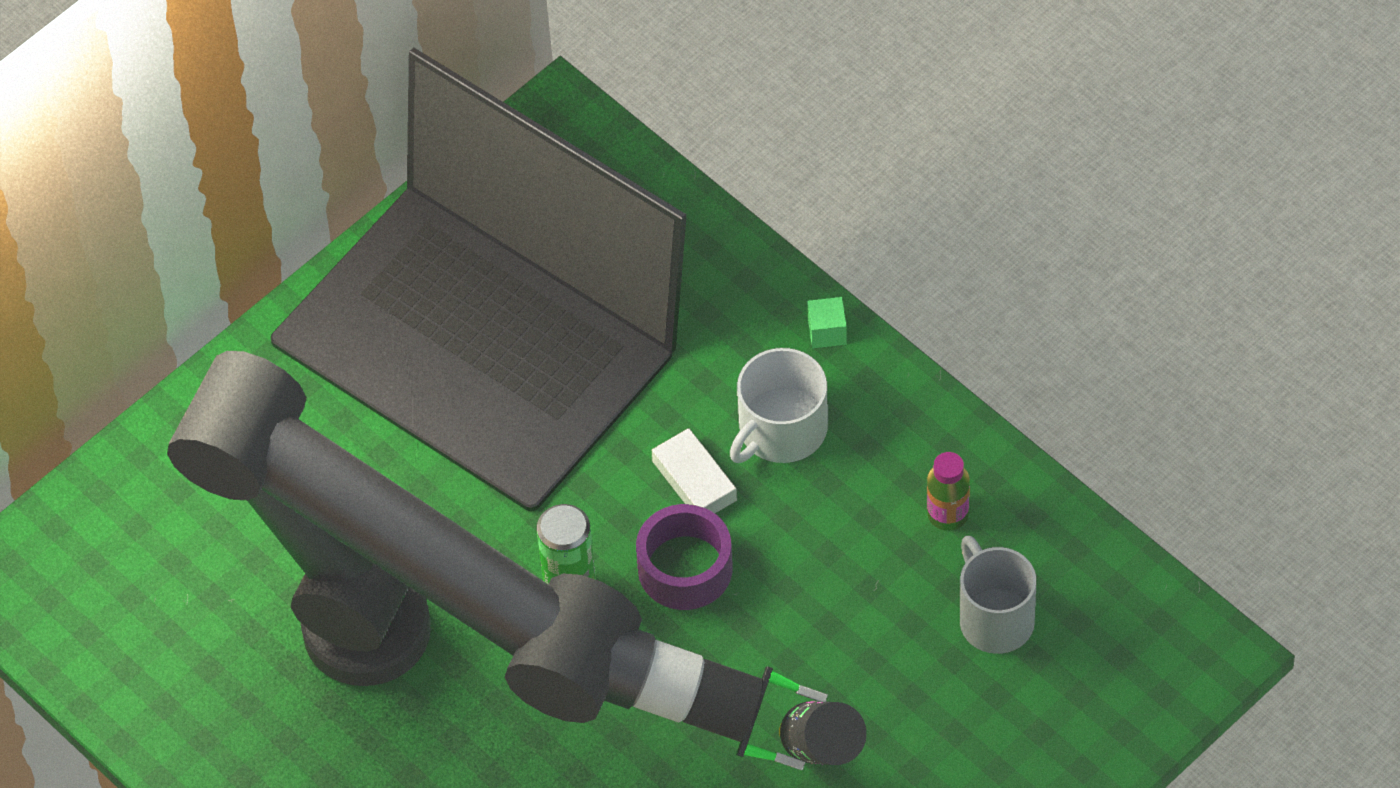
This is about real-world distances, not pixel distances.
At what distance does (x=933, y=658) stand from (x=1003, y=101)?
1.507m

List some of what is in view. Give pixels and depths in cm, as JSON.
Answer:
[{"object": "mug", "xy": [996, 597], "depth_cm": 530.9}, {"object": "box", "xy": [693, 472], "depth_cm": 537.4}]

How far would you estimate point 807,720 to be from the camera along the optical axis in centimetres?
498.6

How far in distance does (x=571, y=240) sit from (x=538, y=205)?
5.0cm

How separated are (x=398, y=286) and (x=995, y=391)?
1.124 meters

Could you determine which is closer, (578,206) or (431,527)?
(431,527)

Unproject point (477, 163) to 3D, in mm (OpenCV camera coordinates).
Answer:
(-231, -240, 5470)

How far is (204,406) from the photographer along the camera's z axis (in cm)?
501.9

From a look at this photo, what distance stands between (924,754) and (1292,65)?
1.708 metres

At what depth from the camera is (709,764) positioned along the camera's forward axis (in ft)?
17.141

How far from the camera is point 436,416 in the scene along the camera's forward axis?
17.834 ft

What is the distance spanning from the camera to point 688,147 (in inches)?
260.52

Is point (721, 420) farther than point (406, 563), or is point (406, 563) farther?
point (721, 420)

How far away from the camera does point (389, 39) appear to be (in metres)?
5.451

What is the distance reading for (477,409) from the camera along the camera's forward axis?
17.843ft

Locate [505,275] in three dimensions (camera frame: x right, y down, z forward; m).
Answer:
(-0.204, -0.124, 5.523)

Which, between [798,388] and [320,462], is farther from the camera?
[798,388]

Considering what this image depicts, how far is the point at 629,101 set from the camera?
6657mm
